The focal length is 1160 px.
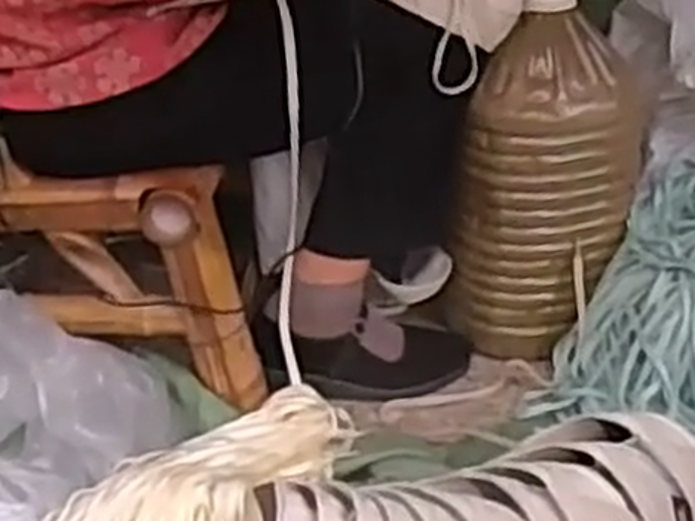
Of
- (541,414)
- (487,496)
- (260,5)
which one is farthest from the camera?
(541,414)

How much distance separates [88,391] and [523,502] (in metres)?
0.389

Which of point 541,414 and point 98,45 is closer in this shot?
point 98,45

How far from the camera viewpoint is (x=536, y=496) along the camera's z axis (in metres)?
0.886

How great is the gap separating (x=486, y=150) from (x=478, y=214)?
0.079 m

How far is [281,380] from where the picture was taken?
3.724 ft

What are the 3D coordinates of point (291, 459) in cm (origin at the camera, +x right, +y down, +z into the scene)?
(-4.9, 17.6, 104.0)

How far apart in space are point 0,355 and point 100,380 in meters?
0.089

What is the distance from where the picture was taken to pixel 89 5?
95.9 centimetres

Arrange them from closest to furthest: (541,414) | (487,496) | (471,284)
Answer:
(487,496)
(541,414)
(471,284)

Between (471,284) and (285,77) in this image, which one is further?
(471,284)

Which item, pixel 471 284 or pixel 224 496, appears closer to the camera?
pixel 224 496

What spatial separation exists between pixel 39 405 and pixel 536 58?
0.574m

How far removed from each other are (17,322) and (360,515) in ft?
1.204

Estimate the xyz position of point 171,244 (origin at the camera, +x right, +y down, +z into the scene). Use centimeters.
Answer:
(-15.7, -1.5, 104.3)

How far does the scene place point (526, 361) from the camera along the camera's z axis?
1.254 metres

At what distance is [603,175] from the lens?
1203 mm

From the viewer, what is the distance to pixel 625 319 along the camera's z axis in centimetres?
115.1

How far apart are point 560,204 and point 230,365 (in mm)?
377

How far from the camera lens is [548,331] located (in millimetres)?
1243

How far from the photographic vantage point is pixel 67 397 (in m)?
1.035

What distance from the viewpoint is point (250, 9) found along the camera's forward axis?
1.031 metres

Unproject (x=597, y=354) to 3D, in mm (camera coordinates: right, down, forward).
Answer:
(250, 93, 1170)
